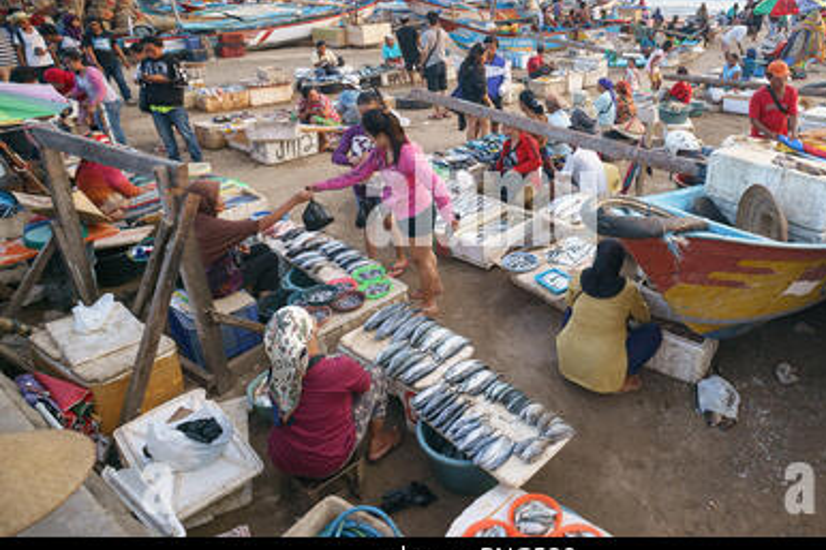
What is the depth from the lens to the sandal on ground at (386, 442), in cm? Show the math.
Edges: (368, 442), (400, 442)
Real size parallel to the image plane: about 23.8 cm
Size in the image = 400 - 368 = 32 px
Focal length: about 540 px
Distance from the camera = focal length * real size / size in the image = 540 * 23.8 / 32 = 401.6 cm
